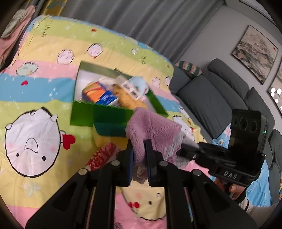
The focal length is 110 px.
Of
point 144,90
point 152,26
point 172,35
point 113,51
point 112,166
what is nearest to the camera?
point 112,166

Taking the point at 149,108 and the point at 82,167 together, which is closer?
the point at 82,167

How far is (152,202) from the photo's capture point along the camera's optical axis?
0.565ft

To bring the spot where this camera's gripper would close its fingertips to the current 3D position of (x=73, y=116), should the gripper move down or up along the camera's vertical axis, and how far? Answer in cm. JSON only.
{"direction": "up", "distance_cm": 3.3}

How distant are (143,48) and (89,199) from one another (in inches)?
29.21

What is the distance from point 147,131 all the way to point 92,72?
0.308 metres

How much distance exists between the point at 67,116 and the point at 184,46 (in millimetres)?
1617

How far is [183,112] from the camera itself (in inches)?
26.54

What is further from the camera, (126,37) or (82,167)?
(126,37)

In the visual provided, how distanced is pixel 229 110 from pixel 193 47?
42.21 inches

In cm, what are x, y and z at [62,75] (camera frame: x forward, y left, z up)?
(28.5, 27.7, 14.0)

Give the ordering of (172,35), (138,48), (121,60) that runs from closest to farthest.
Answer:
(121,60) → (138,48) → (172,35)

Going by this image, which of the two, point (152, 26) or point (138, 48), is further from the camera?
point (152, 26)

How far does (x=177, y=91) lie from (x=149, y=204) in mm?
1016

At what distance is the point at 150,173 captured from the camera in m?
0.073

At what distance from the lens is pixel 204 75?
1.003 m

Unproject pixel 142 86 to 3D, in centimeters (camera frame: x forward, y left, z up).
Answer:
(36.4, -0.3, 9.9)

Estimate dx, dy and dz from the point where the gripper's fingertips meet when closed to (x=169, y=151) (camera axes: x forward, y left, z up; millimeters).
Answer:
(1, -37, -12)

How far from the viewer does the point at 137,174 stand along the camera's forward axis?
0.374ft

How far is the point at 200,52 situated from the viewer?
1179 millimetres

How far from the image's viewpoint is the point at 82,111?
0.186 metres

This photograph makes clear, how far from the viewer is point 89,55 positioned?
15.61 inches

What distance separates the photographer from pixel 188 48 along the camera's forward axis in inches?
50.31

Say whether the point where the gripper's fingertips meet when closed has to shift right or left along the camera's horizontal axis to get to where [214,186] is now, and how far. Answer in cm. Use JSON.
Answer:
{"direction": "right", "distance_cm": 4.9}

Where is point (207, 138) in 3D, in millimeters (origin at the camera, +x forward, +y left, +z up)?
(682, -486, -173)

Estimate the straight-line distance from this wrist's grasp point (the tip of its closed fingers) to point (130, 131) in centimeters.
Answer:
2.5

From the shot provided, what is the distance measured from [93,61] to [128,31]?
63.2cm
